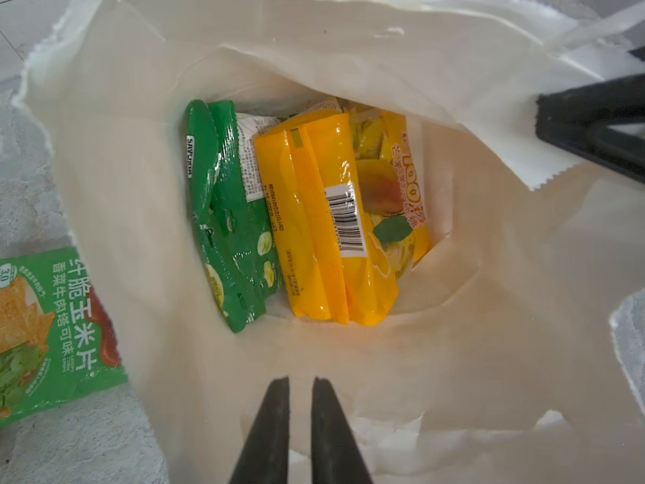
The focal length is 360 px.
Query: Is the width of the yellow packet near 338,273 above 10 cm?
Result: no
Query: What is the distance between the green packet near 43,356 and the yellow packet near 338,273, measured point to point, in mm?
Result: 242 mm
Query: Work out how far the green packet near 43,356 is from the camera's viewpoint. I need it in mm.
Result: 281 mm
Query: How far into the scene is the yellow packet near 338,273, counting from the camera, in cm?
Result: 23.1 cm
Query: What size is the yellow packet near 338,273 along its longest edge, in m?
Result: 0.130 m
